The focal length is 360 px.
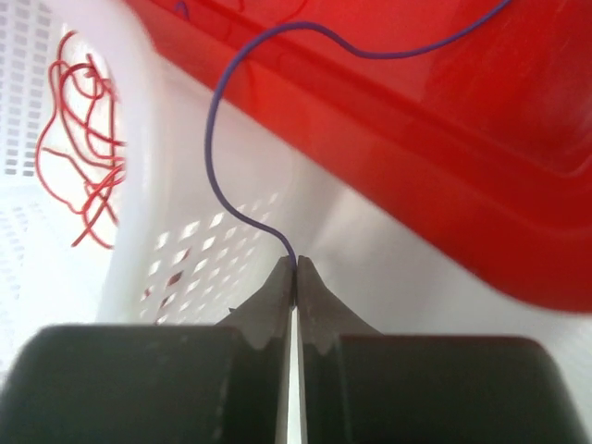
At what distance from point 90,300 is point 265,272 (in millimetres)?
199

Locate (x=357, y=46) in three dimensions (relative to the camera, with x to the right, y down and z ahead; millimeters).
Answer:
(26, -77, 154)

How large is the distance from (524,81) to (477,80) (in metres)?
0.014

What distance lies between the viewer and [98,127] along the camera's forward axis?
29.1 cm

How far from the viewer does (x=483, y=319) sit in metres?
0.136

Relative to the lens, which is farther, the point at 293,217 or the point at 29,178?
the point at 29,178

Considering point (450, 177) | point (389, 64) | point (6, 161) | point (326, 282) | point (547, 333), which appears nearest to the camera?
point (450, 177)

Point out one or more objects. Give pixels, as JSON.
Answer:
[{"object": "thin purple cable", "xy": [210, 121]}, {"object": "red tray", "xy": [444, 166]}]

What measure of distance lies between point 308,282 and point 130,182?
0.194 ft

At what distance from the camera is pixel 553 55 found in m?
0.113

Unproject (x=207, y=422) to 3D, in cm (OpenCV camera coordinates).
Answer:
(-0.8, 1.7, 3.0)

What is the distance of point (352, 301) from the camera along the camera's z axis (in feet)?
0.560

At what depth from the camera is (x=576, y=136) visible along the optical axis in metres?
0.112

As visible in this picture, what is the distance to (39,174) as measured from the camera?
1.150ft

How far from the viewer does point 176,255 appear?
0.348 ft

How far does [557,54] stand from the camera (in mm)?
112
